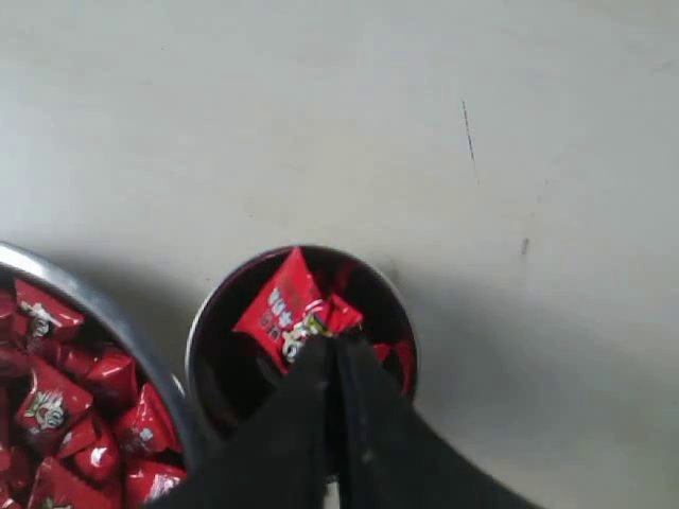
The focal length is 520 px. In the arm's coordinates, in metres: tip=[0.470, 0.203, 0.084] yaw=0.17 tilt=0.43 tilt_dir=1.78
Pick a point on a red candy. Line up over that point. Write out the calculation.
Red candy: pixel (150, 479)
Spot straight below the gripper: (335, 322)
Error right in the picture ≈ -0.069 m
Error up in the picture ≈ -0.057 m
Picture right, in the arm's axes = (cos(yaw), sin(yaw)) = (cos(0.17), sin(0.17)) = (0.986, 0.169)
Picture up, in the arm's axes = (-sin(yaw), cos(yaw)) = (-0.169, 0.986)
Move = error right × picture right + error up × picture up = -0.069 × (0.986, 0.169) + (-0.057) × (-0.169, 0.986) = (-0.058, -0.068) m
Goal = tip + move = (0.470, 0.203) + (-0.058, -0.068) = (0.412, 0.135) m
Length of the move = √((-0.058)² + (-0.068)²) = 0.089 m
Lined up before the move (within 0.02 m)? 0.089 ≥ 0.02, so no
